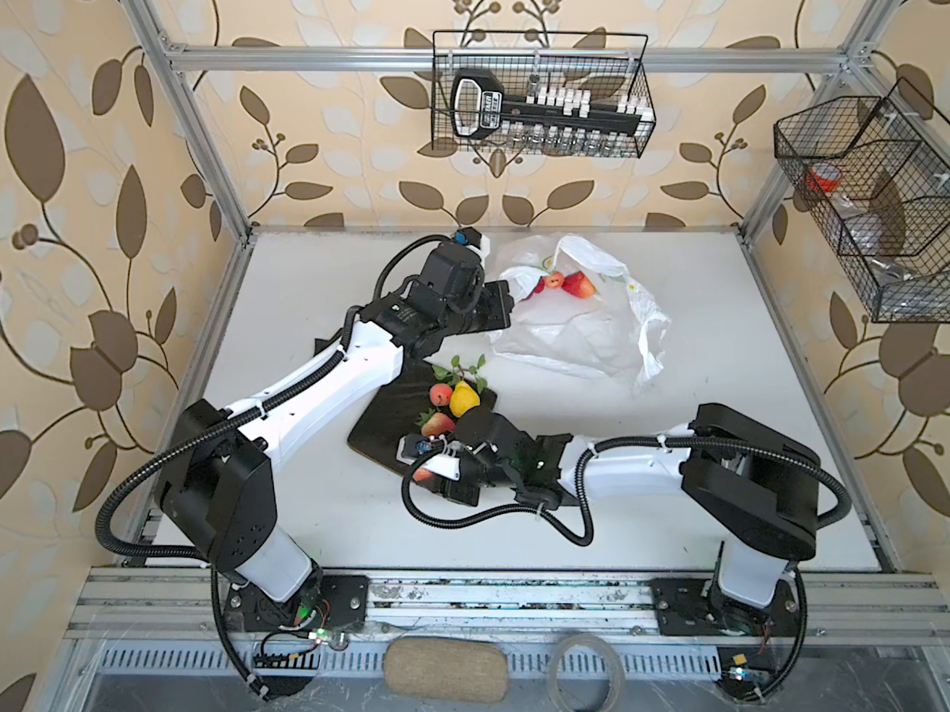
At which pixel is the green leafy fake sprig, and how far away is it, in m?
(454, 374), 0.967 m
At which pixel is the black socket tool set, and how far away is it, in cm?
(558, 117), 84.7 cm
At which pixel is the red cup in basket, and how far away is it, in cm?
(823, 176), 89.3 cm
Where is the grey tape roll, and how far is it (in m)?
(554, 660), 0.707 m
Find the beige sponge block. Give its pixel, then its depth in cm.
(446, 661), 68.1 cm
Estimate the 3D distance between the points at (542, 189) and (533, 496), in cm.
71.6
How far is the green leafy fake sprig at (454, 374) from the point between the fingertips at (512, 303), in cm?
22.1
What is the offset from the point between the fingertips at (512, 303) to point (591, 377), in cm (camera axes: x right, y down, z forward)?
13.5, 12.3, 5.6
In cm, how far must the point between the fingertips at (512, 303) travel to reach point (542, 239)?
21.7
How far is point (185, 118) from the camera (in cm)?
101.3
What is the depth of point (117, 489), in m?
0.399
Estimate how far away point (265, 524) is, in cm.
47.2
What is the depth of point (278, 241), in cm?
122.6
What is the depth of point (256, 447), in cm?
44.3
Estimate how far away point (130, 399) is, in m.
0.880
